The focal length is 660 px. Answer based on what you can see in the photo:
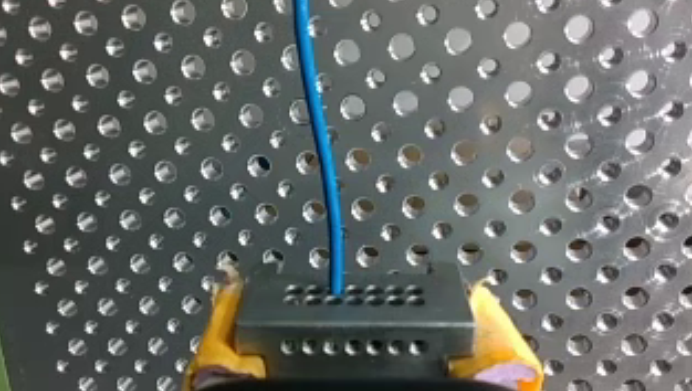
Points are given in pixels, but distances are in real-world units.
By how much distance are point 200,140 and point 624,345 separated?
0.186m

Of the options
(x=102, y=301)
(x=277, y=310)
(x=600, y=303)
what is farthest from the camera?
(x=102, y=301)

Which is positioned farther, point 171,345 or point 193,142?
point 171,345

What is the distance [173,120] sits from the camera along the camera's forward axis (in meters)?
0.264

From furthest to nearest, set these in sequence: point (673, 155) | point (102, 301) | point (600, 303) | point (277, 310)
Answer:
1. point (102, 301)
2. point (600, 303)
3. point (673, 155)
4. point (277, 310)

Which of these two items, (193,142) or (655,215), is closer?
(655,215)

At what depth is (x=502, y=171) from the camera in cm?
24.8

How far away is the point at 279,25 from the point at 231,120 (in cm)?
4.1

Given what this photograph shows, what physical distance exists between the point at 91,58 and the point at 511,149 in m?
0.165

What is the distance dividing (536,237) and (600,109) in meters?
0.052

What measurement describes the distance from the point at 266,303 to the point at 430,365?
0.103 feet

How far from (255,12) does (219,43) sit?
18mm

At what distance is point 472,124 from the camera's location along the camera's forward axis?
0.802 feet

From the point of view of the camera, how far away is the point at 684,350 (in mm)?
257

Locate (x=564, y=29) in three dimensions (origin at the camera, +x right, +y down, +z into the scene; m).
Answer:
(0.074, -0.056, 0.230)

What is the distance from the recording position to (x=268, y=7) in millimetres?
245

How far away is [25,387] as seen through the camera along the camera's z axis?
1.046 ft

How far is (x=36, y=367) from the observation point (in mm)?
314

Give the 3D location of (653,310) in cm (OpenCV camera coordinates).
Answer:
(11.7, 4.4, 25.3)

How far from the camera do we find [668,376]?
0.260 meters

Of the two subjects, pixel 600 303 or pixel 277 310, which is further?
pixel 600 303

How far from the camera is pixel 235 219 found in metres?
0.272

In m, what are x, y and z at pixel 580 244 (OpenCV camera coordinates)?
(0.089, 0.019, 0.253)
